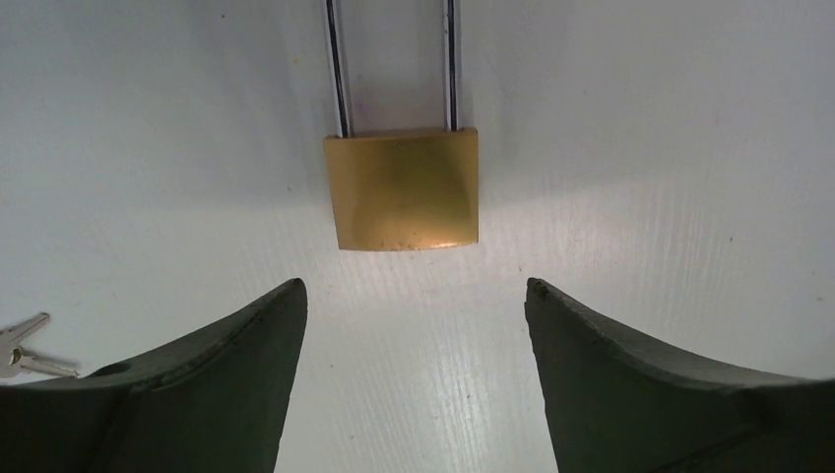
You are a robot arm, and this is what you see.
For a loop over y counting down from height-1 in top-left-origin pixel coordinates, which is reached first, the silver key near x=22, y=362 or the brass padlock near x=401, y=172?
the silver key
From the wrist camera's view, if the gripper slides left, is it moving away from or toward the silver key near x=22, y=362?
toward
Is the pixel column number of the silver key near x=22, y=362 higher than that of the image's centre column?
no
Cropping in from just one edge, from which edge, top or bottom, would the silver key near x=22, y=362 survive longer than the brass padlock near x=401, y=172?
top
